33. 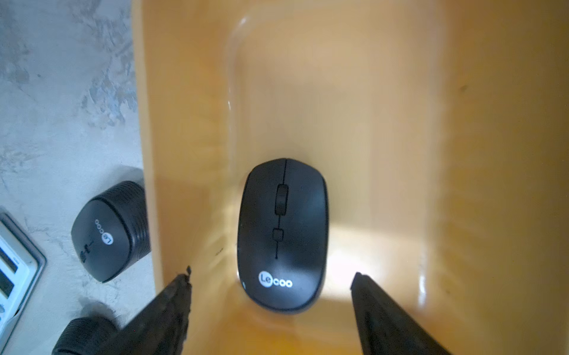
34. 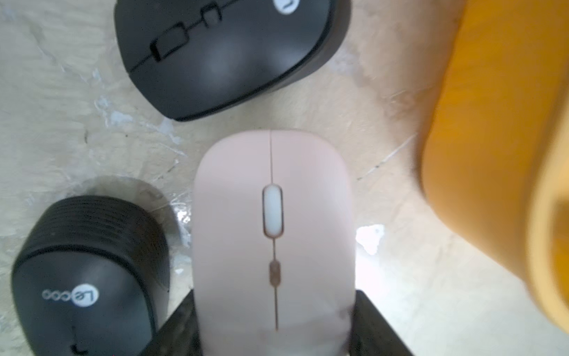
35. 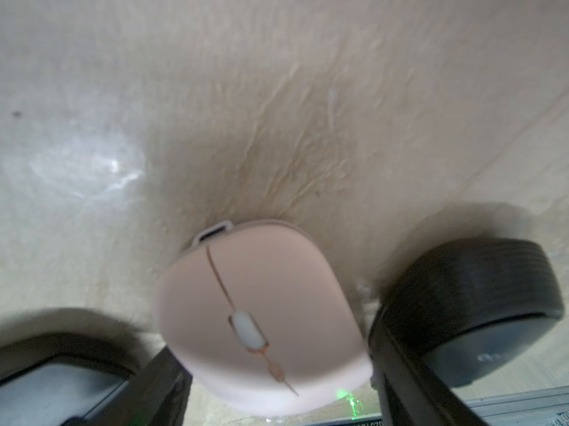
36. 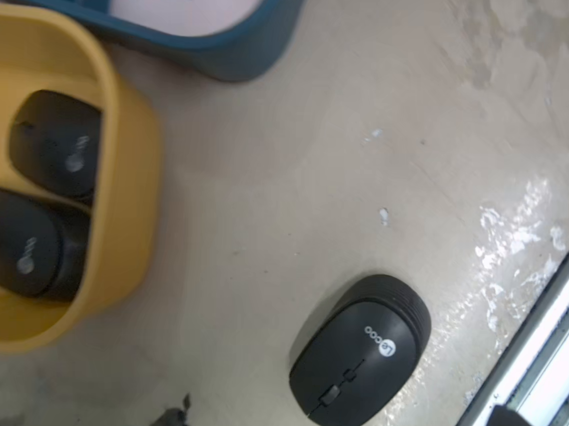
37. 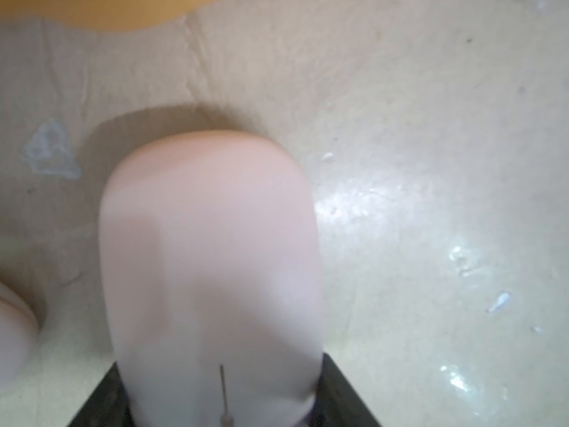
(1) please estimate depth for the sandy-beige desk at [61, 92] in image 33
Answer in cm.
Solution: 17.3 cm
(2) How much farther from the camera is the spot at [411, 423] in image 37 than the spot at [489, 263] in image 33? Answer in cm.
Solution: 5.4 cm
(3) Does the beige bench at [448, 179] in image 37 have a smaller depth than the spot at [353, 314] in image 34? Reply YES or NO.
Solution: NO
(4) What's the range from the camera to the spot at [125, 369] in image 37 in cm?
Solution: 6.7 cm
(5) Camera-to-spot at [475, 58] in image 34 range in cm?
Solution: 9.6 cm
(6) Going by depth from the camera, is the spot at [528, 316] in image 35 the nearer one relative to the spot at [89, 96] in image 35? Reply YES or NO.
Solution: NO
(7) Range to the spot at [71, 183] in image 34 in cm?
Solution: 11.1 cm
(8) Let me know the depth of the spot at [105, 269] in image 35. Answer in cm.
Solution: 7.7 cm
